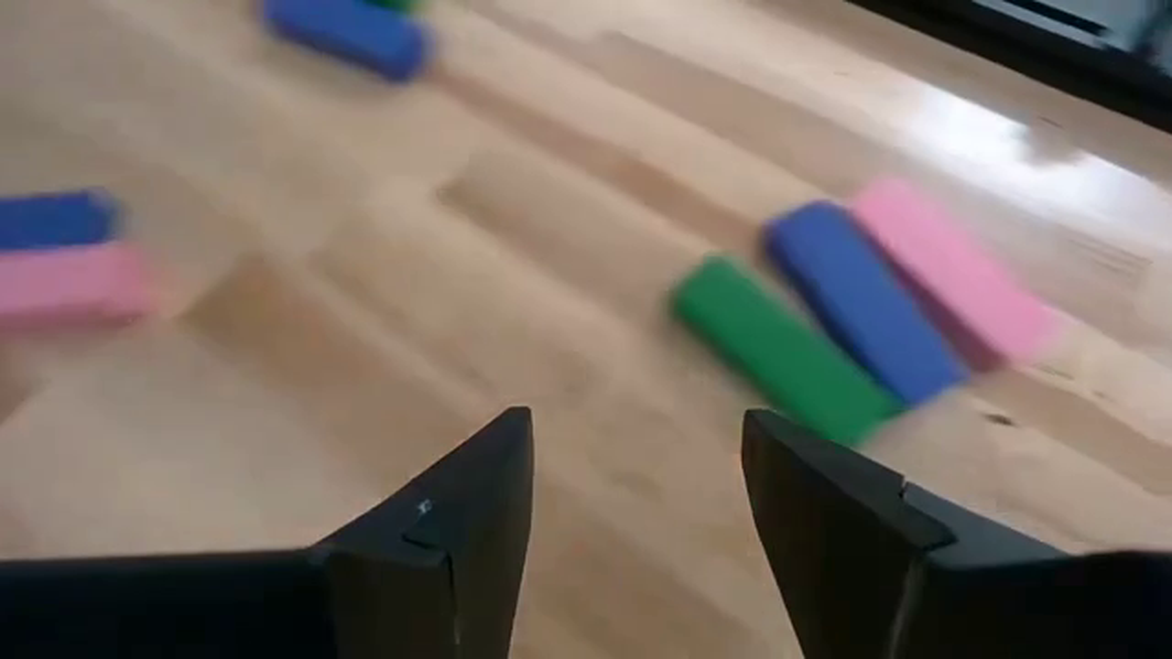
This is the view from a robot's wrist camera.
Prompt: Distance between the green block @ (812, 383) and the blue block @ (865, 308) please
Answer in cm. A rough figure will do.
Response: 3

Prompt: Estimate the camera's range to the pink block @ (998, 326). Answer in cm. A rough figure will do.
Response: 19

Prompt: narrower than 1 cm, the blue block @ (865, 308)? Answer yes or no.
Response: no

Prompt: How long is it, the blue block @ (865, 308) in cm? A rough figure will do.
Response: 7

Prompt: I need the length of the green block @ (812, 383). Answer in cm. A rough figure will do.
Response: 7

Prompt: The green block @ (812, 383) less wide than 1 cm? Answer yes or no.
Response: no

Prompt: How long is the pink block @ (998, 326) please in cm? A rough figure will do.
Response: 8

